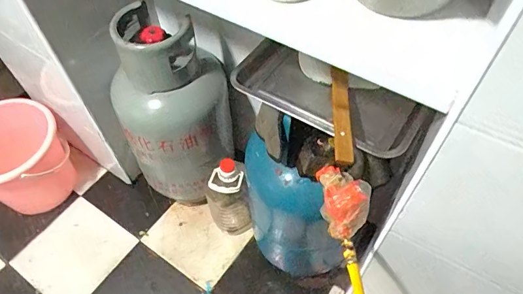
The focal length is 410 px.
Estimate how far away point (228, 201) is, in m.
1.236
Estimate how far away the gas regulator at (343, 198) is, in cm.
72.6
